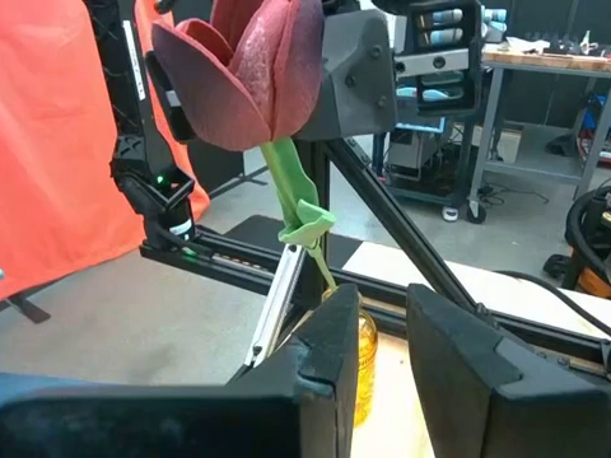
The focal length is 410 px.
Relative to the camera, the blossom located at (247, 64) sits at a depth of 12 cm.
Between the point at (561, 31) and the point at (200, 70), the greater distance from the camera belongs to the point at (561, 31).
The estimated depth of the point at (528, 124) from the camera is 298 cm.
